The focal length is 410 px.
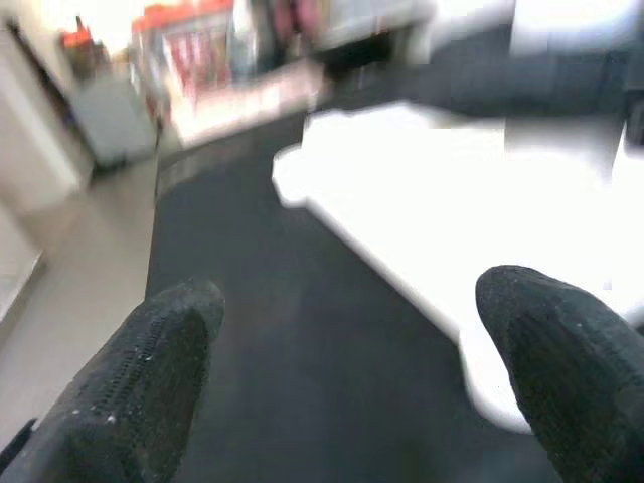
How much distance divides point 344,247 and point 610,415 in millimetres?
297

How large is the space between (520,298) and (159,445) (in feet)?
0.24

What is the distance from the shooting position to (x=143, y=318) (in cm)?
7.4

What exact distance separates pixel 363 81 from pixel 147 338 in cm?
79.8

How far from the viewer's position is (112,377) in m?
0.06

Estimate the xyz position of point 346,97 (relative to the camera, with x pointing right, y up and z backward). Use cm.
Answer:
(4.6, 26.5, -75.9)

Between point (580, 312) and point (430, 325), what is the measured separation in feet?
0.65

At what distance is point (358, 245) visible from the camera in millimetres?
349

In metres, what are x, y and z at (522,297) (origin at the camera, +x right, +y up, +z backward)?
(0.040, -0.012, -0.082)

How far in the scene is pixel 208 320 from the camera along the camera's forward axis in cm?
9.0

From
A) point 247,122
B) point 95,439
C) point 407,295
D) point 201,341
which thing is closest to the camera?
point 95,439

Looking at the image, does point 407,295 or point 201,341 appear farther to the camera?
point 407,295

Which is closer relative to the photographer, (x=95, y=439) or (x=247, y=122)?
(x=95, y=439)

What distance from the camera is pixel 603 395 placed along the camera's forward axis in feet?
0.20

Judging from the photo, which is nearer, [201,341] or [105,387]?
[105,387]

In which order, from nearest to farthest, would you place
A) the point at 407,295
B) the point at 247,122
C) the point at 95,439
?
1. the point at 95,439
2. the point at 407,295
3. the point at 247,122

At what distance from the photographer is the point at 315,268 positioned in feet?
1.13

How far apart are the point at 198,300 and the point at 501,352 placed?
0.07 metres

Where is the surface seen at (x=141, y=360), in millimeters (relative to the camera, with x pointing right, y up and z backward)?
(-29, -19, -65)

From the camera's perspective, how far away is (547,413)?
7.4 centimetres

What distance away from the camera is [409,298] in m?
0.28

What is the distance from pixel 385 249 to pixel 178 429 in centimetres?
27.2

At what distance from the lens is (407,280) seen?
0.30 m
